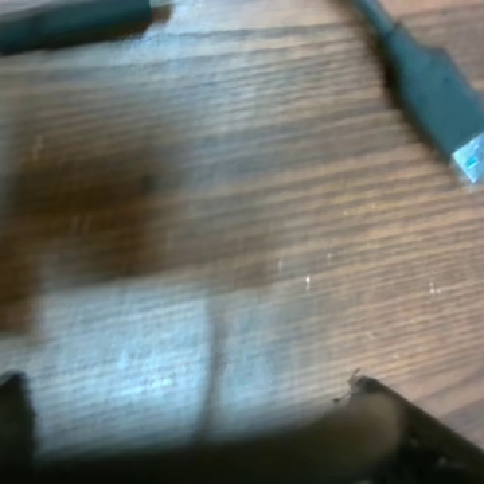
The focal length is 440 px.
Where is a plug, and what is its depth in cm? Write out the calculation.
Position in the image: (447, 112)
Edge pixels: (400, 105), (455, 63)
Apparent span = √((455 - 400)² + (105 - 63)²) = 69 px
Actual span ≈ 1.8 cm
Depth = focal length · actual span / apparent span = 440 · 1.8 / 69 = 11.5 cm
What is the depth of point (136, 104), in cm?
10.4
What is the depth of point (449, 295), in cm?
13.9
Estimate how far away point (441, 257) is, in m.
0.135
